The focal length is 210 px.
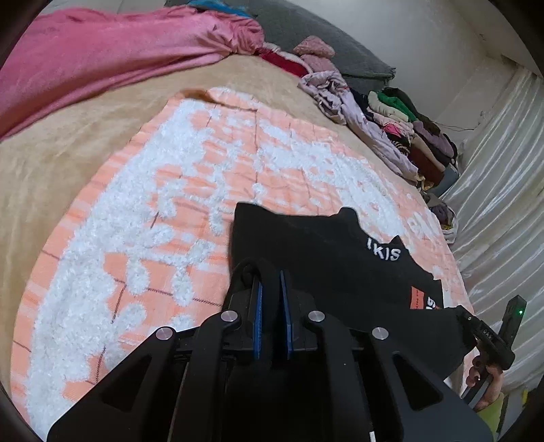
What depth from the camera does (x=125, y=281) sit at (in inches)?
4.36

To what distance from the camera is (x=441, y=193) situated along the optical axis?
1.484 meters

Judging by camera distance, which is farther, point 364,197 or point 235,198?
point 364,197

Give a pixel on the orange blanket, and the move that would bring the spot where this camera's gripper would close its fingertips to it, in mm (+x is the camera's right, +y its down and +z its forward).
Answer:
[190, 190], offset (-73, -65, 51)

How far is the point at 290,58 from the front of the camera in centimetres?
113.2

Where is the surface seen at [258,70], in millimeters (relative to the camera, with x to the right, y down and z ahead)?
(-52, -677, 741)

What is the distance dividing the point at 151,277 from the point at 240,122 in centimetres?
28.1

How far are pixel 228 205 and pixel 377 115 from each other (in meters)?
1.741

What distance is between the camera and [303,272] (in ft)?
0.512

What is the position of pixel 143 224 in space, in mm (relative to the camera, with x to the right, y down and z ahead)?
(-97, 1, 139)

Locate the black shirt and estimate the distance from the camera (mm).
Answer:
(333, 258), 173 mm

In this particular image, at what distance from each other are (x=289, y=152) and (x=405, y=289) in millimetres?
274

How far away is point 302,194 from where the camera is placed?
0.865ft

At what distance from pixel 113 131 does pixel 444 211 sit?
1897 mm

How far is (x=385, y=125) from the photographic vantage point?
1322 mm

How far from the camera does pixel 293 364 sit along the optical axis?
0.063 metres

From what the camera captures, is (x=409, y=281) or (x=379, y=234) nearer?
(x=409, y=281)

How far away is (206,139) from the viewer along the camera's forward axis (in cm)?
24.4
